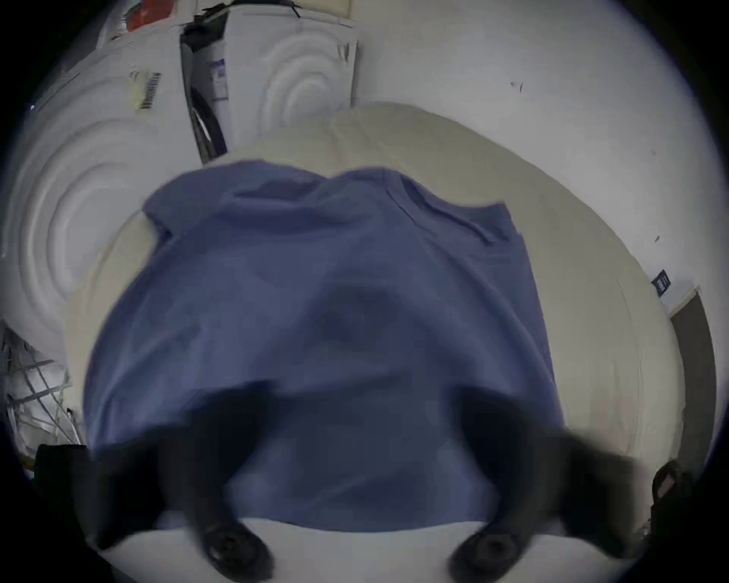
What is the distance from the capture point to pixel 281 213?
181 mm

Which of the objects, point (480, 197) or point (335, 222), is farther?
point (480, 197)

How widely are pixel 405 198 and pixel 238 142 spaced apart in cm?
46.3

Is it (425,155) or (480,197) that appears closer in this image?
(480,197)

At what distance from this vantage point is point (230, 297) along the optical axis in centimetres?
14.4

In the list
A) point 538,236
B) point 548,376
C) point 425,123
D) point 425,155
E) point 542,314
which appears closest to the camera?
point 548,376

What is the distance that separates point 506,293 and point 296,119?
0.671 metres

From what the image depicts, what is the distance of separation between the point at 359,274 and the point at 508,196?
28.6 cm

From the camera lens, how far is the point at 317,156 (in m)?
0.246

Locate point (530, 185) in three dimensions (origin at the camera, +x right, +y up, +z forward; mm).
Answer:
(360, 234, 342)

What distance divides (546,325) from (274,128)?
2.205ft

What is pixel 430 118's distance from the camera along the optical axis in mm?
530

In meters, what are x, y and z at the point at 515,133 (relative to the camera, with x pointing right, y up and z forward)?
(0.561, 0.595, 0.526)

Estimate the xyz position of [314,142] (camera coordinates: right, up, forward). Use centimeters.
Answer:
(-7.7, 23.0, 27.3)

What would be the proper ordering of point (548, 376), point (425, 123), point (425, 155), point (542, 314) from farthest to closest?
1. point (425, 123)
2. point (425, 155)
3. point (542, 314)
4. point (548, 376)

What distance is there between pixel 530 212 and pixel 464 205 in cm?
16.2

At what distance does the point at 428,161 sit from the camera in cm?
28.0

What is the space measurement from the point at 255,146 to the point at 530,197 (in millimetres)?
487

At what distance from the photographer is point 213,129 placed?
313 mm

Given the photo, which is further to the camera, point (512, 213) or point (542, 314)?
point (512, 213)

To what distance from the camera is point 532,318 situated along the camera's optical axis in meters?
0.151

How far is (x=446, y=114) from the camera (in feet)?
1.986

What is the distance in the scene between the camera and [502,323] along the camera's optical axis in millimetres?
148
